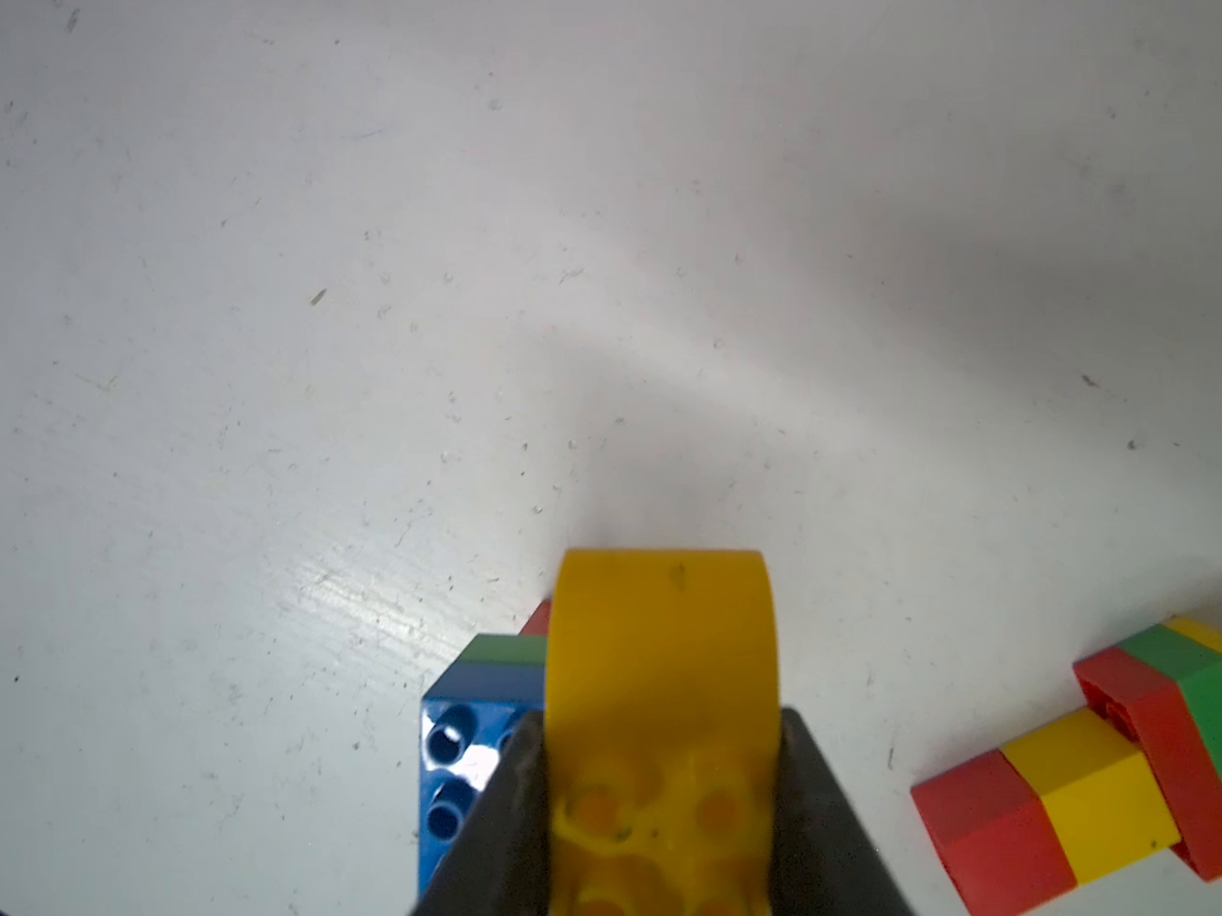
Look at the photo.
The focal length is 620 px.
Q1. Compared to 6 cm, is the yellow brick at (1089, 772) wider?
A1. Nope

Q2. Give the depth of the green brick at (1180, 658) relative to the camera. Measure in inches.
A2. 9 in or so.

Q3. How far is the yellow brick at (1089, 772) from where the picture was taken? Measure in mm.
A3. Looks like 216 mm.

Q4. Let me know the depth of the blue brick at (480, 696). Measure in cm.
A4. It's 14 cm away.

